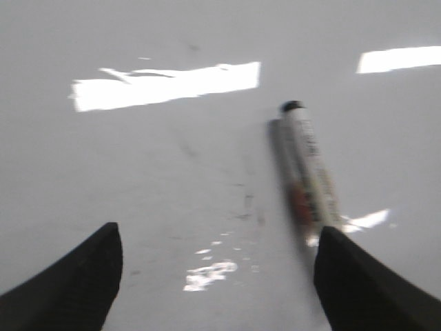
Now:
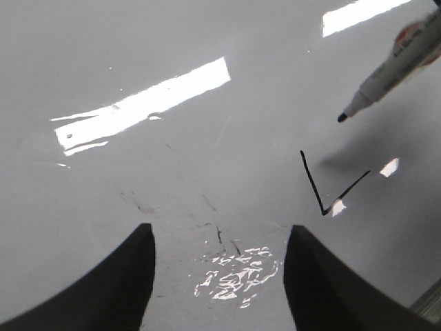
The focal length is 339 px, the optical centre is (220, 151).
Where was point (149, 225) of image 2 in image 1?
on the gripper
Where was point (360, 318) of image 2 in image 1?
on the gripper
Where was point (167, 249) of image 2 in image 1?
[198, 196]
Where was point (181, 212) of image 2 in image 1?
[220, 165]
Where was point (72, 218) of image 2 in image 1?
[117, 136]
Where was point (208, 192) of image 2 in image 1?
[249, 155]
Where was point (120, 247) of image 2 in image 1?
on the gripper
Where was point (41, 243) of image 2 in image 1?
[81, 150]
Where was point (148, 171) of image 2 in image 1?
[198, 116]
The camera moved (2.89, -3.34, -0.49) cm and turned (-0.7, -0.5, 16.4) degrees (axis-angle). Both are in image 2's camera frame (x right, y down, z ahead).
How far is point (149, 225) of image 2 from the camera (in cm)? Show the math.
Match in image 1: it moves with the camera, so can't triangulate
Depth: about 10.8 cm
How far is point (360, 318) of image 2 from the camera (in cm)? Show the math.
Match in image 1: it moves with the camera, so can't triangulate
Depth: about 6.5 cm
